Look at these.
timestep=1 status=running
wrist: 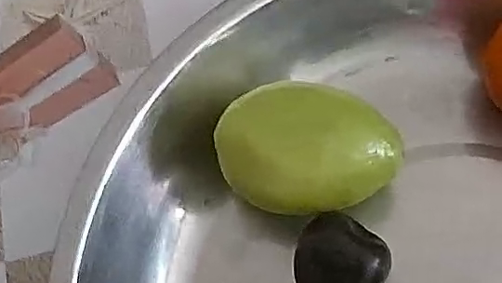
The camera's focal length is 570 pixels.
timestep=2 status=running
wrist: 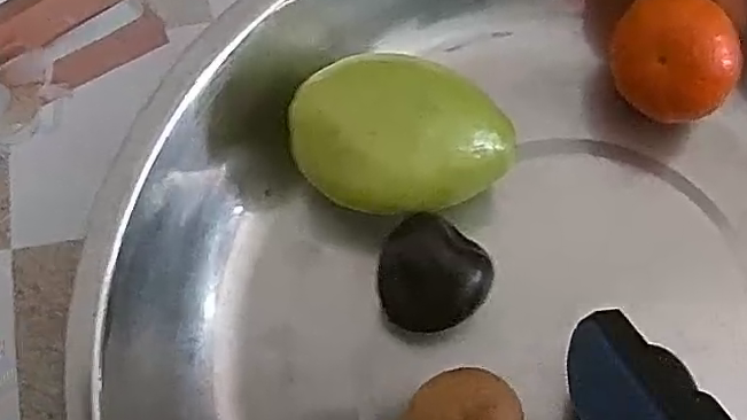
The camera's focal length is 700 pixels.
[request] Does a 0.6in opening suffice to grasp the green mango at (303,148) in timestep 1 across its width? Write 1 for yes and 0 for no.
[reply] 0
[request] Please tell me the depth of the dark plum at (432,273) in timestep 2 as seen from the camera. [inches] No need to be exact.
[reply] 6in from the camera.
